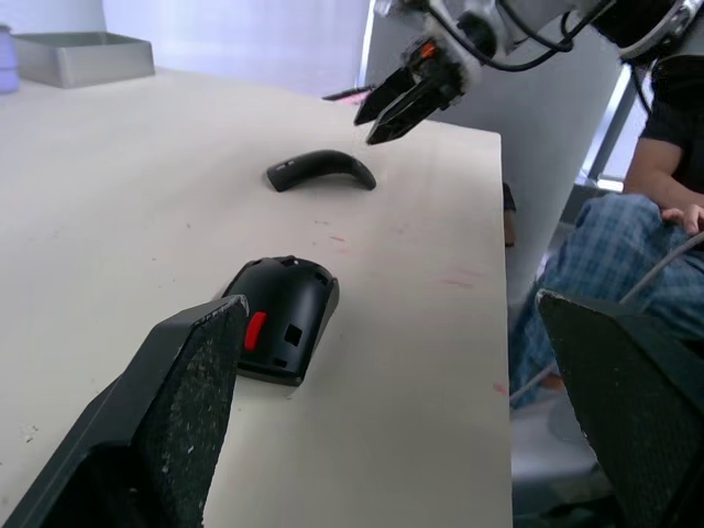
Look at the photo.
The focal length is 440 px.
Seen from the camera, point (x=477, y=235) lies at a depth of 375 mm.
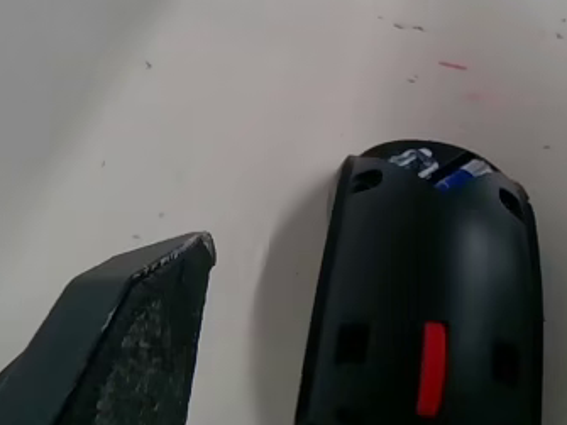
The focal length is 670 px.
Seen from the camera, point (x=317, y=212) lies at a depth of 202 mm.
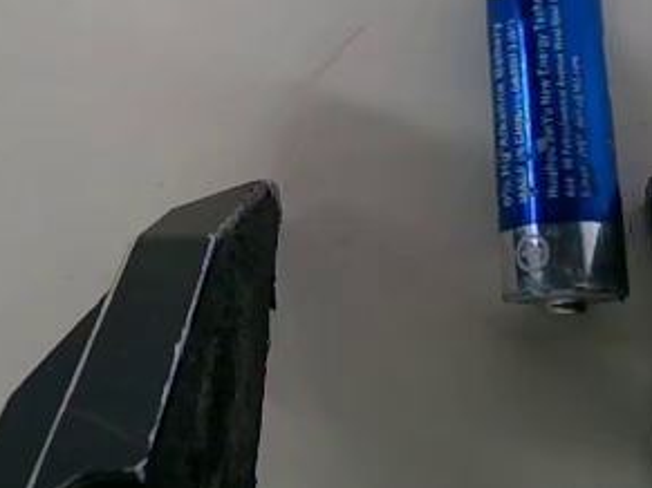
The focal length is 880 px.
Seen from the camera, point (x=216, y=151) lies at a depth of 110 mm.
